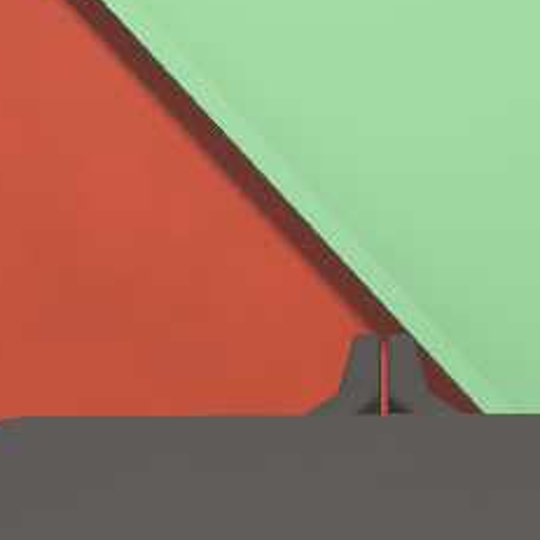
Estimate how far from the lens the tray near <510, 33> is.
(A) 19 inches (B) 9 inches
B
Tell me the distance from the viewpoint to the surface at <185, 335>.
(A) 9 inches (B) 19 inches (C) 41 inches
A
How far is the surface at <237, 52> from me, looking through this camera?
(A) 19 inches (B) 6 inches (C) 9 inches (D) 13 inches
C
Tell me how far into the scene the surface at <382, 232> sits, measured from the camera.
(A) 16 inches (B) 27 inches (C) 9 inches (D) 47 inches
C
Estimate depth: the surface at <508, 321>.
(A) 9 inches (B) 5 inches
A
